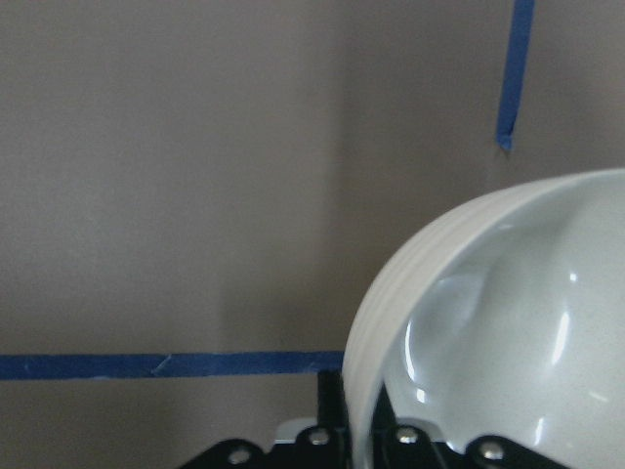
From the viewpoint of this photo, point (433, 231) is 152 mm away.
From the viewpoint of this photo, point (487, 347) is 191 mm away.
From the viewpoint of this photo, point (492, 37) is 194 mm away.
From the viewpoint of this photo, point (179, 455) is 204 mm away.
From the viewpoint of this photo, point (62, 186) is 171 mm away.
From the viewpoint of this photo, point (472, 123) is 200 mm away.
